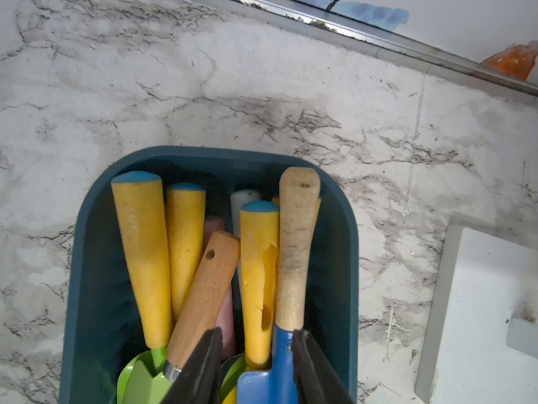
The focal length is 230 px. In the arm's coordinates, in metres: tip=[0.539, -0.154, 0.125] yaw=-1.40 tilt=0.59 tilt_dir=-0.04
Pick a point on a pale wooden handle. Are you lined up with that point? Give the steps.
Pale wooden handle: at (215, 271)
Going straight down, the gripper lands at: (244, 304)
Error right in the picture ~ -0.019 m
Error up in the picture ~ 0.020 m
Picture right, in the arm's axes = (cos(yaw), sin(yaw)) = (cos(-1.40), sin(-1.40)) = (0.170, -0.985)
Picture up, in the arm's axes = (-sin(yaw), cos(yaw)) = (0.985, 0.170)
Move = error right * picture right + error up * picture up = -0.019 * (0.170, -0.985) + 0.020 * (0.985, 0.170) = (0.016, 0.022) m
Goal = tip + move = (0.539, -0.154) + (0.016, 0.022) = (0.555, -0.132) m
Length of the move = sqrt(0.016**2 + 0.022**2) = 0.027 m
Lined up (within 0.02 m)? 0.027 >= 0.02, so no
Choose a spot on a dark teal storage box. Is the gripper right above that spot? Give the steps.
Dark teal storage box: at (103, 322)
Going straight down, the gripper lands at: (244, 304)
Error right in the picture ~ -0.089 m
Error up in the picture ~ -0.010 m
Picture right, in the arm's axes = (cos(yaw), sin(yaw)) = (cos(-1.40), sin(-1.40)) = (0.170, -0.985)
Picture up, in the arm's axes = (-sin(yaw), cos(yaw)) = (0.985, 0.170)
Move = error right * picture right + error up * picture up = -0.089 * (0.170, -0.985) + (-0.010) * (0.985, 0.170) = (-0.025, 0.086) m
Goal = tip + move = (0.539, -0.154) + (-0.025, 0.086) = (0.514, -0.068) m
Length of the move = sqrt((-0.025)**2 + 0.086**2) = 0.090 m
Lined up (within 0.02 m)? 0.090 >= 0.02, so no
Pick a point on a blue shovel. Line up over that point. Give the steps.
Blue shovel: at (265, 389)
Going straight down, the gripper lands at: (244, 304)
Error right in the picture ~ 0.014 m
Error up in the picture ~ -0.050 m
Picture right, in the arm's axes = (cos(yaw), sin(yaw)) = (cos(-1.40), sin(-1.40)) = (0.170, -0.985)
Picture up, in the arm's axes = (-sin(yaw), cos(yaw)) = (0.985, 0.170)
Move = error right * picture right + error up * picture up = 0.014 * (0.170, -0.985) + (-0.050) * (0.985, 0.170) = (-0.047, -0.022) m
Goal = tip + move = (0.539, -0.154) + (-0.047, -0.022) = (0.492, -0.176) m
Length of the move = sqrt((-0.047)**2 + (-0.022)**2) = 0.052 m
Lined up to begin with (within 0.02 m)? 0.052 >= 0.02, so no
